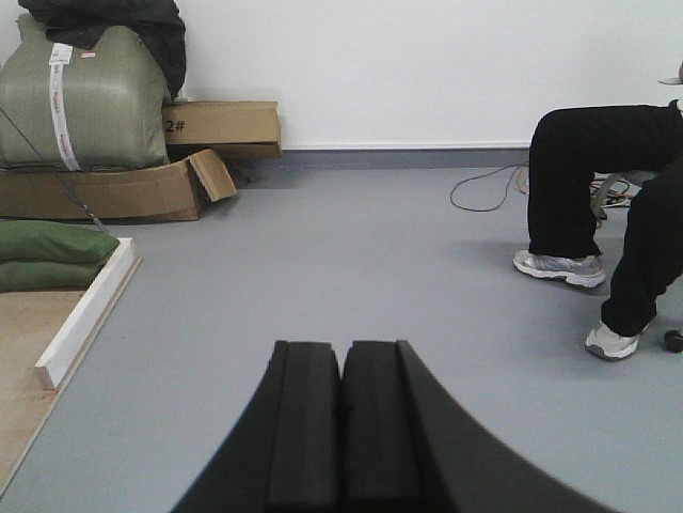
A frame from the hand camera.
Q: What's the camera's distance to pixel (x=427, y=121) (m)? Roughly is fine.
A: 2.54
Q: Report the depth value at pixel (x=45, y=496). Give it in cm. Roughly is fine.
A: 109
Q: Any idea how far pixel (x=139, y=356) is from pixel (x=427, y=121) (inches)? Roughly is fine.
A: 67
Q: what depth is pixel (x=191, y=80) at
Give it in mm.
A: 2440
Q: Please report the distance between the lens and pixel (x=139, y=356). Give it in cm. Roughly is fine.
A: 146
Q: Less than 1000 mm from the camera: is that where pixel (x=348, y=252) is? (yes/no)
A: No.
